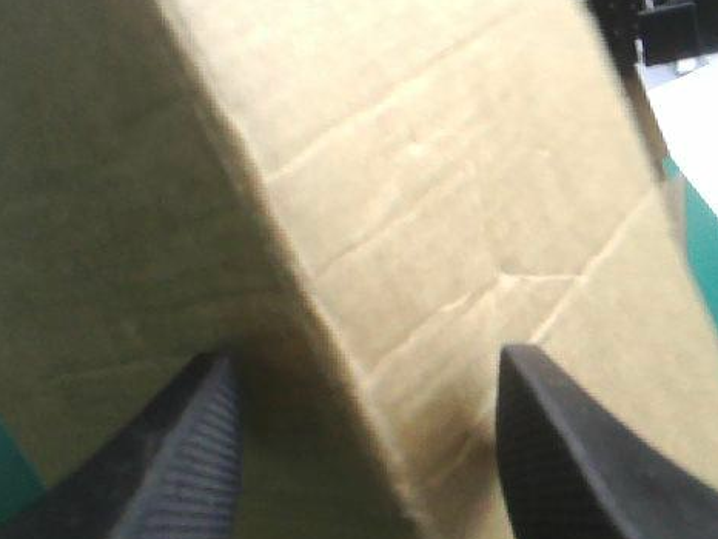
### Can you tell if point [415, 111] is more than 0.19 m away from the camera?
Nope

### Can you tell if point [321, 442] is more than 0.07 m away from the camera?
Yep

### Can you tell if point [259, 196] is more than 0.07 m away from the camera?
Yep

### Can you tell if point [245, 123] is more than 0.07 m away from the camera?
Yep

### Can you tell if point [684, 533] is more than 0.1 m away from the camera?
Nope

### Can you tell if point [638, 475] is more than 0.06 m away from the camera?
Yep

